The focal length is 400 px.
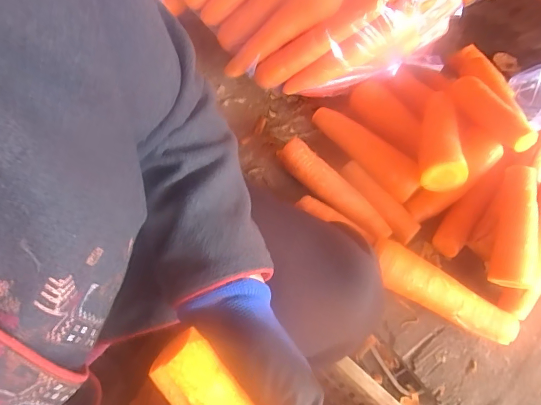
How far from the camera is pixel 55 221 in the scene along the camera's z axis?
0.590 feet

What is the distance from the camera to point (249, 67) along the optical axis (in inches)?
24.31

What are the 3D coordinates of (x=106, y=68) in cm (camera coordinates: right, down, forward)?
(-7.6, -6.2, 18.4)

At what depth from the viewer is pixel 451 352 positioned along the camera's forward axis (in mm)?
467

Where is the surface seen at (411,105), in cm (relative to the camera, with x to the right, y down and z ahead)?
(22.3, -15.3, 62.7)

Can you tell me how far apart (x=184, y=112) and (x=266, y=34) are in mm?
345

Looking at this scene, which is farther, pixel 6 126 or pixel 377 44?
pixel 377 44

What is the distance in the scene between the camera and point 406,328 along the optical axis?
0.481 m

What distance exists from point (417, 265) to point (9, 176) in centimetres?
42.8

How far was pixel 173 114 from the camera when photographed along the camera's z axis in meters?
0.297

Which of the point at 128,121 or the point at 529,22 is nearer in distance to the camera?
the point at 128,121

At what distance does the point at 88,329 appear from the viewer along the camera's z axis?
0.245 metres

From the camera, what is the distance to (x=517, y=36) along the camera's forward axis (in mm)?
811

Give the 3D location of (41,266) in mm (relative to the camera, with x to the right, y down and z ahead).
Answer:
(-109, 30, 190)

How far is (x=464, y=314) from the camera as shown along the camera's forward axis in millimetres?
450

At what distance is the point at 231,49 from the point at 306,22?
14.4 cm

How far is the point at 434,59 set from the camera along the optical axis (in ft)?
1.987

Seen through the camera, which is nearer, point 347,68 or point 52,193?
point 52,193

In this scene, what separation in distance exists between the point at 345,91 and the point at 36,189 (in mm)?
532

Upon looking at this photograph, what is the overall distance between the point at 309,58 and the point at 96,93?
416 mm

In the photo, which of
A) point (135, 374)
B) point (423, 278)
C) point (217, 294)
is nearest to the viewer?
point (217, 294)

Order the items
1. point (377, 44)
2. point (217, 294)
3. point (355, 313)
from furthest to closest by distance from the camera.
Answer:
point (377, 44), point (355, 313), point (217, 294)

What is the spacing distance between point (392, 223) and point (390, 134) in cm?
14.2
